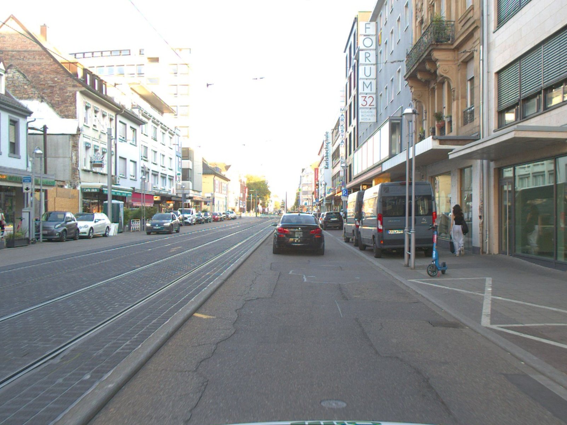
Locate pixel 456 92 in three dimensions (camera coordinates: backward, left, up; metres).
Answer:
(-23.04, -7.06, 4.66)

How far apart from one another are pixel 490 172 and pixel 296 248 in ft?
23.3

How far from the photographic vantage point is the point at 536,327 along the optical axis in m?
7.91

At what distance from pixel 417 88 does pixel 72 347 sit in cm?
2468

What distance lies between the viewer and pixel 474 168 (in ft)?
68.0

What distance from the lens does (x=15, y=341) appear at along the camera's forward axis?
658 cm

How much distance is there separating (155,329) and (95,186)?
131 ft

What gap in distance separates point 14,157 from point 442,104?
2445 cm

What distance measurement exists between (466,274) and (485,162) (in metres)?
6.93

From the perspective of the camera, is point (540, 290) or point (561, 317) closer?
point (561, 317)

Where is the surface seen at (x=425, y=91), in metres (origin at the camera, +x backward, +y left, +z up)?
(-28.15, -7.04, 5.74)

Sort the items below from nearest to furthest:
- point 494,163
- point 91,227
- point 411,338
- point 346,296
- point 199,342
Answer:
1. point 199,342
2. point 411,338
3. point 346,296
4. point 494,163
5. point 91,227

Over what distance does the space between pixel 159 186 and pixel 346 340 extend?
66207 mm

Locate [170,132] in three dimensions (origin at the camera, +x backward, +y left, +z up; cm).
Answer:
(-7703, 1502, 1016)

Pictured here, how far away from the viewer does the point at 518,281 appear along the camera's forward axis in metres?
13.0

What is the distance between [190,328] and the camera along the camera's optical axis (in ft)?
24.9

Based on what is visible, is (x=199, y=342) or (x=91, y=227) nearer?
(x=199, y=342)

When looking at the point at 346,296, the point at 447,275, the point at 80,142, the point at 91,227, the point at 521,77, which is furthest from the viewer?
the point at 80,142

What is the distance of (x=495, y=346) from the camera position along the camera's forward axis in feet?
22.7

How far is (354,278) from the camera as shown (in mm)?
13846

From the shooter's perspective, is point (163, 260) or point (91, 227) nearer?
point (163, 260)

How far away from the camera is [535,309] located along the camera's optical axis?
9.14m

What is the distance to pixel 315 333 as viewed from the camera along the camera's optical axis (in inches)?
294
